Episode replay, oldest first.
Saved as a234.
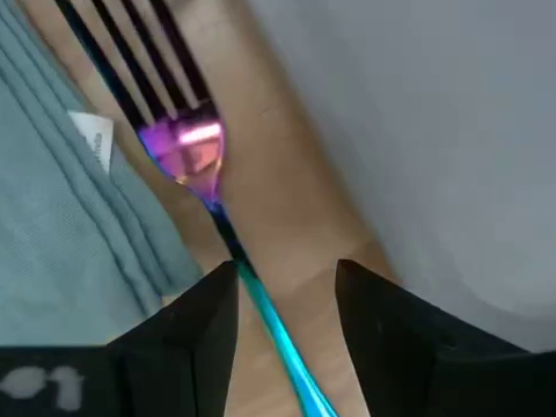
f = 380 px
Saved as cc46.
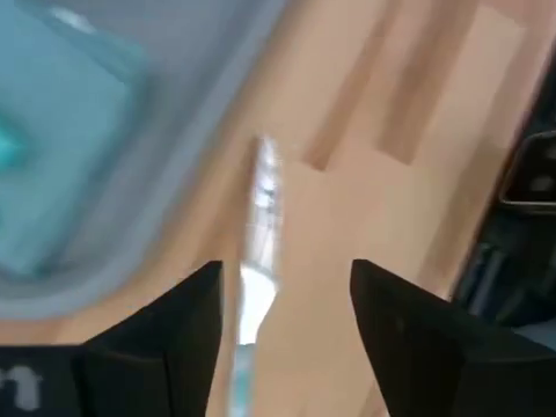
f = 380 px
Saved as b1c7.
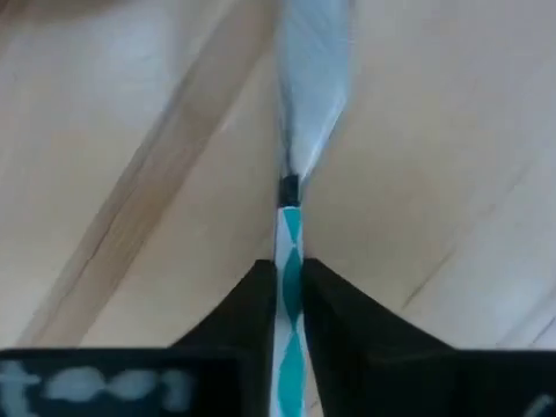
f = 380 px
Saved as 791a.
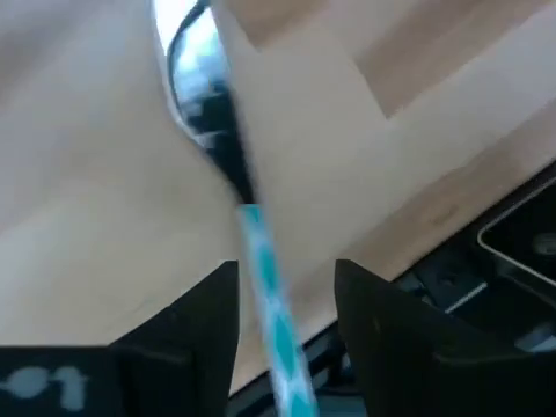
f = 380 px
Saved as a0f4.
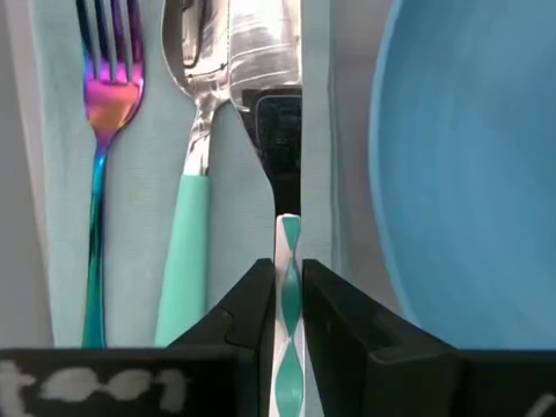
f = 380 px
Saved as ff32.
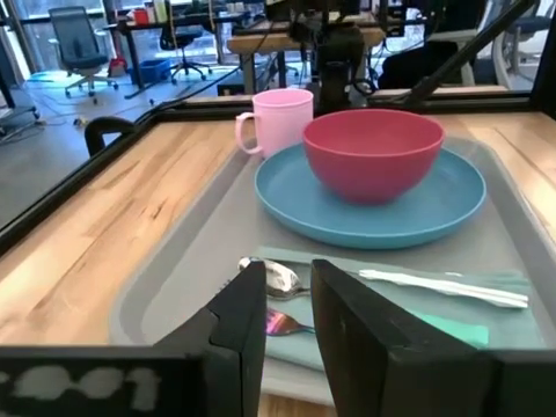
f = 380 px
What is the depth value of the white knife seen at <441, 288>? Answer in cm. about 31.1 cm
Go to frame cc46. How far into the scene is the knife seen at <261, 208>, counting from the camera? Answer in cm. about 20.3 cm
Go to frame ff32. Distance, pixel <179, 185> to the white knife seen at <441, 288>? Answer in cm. about 36.6 cm
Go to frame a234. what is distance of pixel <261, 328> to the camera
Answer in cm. about 13.0 cm
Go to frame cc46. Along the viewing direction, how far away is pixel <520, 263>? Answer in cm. about 21.1 cm
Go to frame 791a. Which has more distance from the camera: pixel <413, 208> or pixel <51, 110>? pixel <413, 208>
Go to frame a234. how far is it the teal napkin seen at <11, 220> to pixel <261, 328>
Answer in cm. about 8.7 cm
